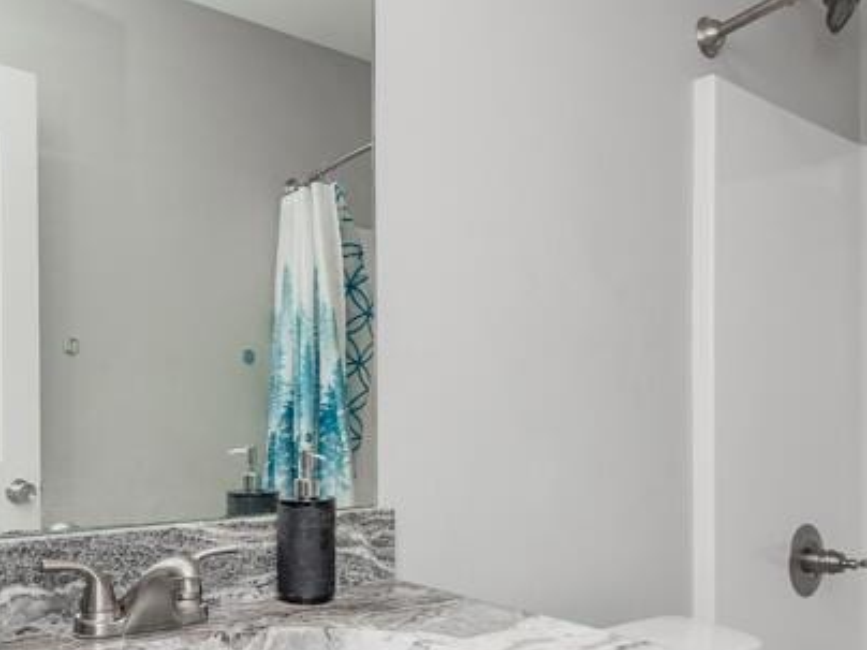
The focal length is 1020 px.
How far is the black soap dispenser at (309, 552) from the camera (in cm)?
118.9
